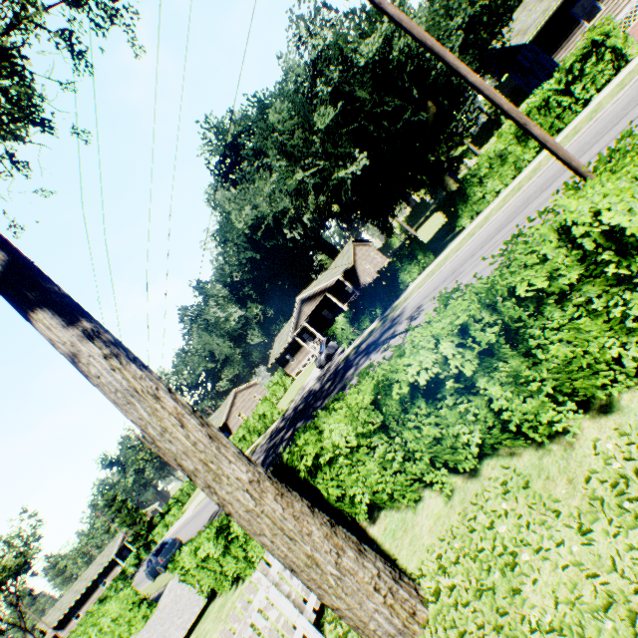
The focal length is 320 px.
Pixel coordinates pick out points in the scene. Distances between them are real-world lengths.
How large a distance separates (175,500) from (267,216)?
58.3 meters

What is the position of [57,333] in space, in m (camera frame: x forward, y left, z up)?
(3.98, 3.27, -0.18)

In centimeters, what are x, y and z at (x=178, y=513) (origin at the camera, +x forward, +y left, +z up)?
(4888, 2146, -2986)

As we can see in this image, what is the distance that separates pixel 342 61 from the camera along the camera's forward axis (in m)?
14.8

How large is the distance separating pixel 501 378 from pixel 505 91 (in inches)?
4028

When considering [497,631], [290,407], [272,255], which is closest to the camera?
[497,631]

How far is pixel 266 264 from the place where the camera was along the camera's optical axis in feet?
187

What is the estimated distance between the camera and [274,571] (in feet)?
17.2

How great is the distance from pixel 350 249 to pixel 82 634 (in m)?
40.9

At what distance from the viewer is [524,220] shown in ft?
36.3

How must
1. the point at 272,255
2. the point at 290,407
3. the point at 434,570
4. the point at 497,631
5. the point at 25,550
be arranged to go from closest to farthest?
the point at 497,631, the point at 434,570, the point at 290,407, the point at 25,550, the point at 272,255

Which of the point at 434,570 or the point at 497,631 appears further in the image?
the point at 434,570

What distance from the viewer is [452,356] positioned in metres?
4.25

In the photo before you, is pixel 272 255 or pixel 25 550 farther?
pixel 272 255

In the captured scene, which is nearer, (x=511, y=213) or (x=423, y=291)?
(x=511, y=213)

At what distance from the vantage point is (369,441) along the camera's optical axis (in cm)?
517

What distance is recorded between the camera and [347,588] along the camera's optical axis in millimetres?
3717

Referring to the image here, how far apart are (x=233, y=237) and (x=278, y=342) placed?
66.9ft

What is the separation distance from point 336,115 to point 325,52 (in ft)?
8.22

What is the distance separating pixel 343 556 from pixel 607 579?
8.26 feet

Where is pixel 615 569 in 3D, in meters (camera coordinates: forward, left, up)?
(2.71, -2.52, -2.13)

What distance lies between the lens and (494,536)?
12.5 feet

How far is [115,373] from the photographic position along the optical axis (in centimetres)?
393
